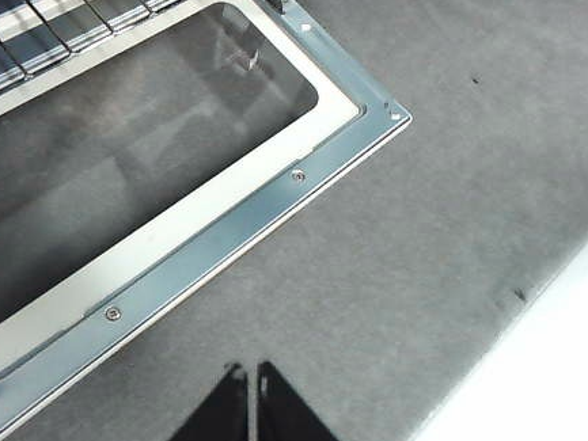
Which of these is closer to the viewer: the spot at [421, 78] or the spot at [2, 63]?
A. the spot at [2, 63]
B. the spot at [421, 78]
Answer:
A
Which of these is closer to the viewer: the spot at [523, 190] or the spot at [390, 307]?
A. the spot at [390, 307]
B. the spot at [523, 190]
Answer:
A
What's the z-distance of the spot at [211, 137] from the camera?
A. 580mm
B. 373mm
Answer:
B
What's the depth of the spot at [291, 292] in this frame?
A. 346mm
B. 636mm
C. 189mm
Answer:
A
